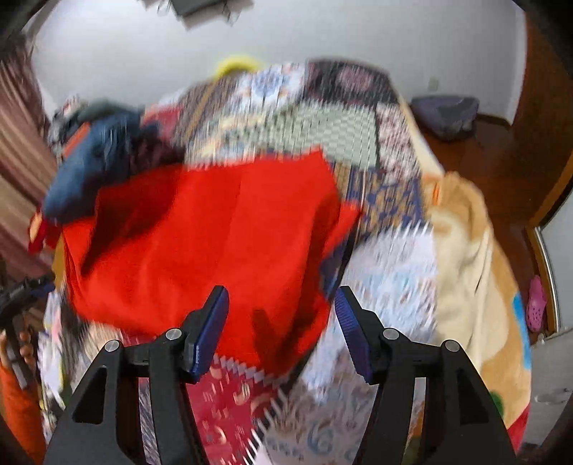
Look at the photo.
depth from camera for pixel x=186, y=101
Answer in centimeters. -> Approx. 52.6cm
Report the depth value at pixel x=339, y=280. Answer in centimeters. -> Approx. 22.7cm
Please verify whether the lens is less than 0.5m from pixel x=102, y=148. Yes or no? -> Yes
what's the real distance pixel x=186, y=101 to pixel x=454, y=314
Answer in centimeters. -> Approx. 75.2cm
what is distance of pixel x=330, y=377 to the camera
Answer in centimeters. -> Approx. 13.8cm
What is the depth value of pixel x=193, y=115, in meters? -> Approx. 0.510m
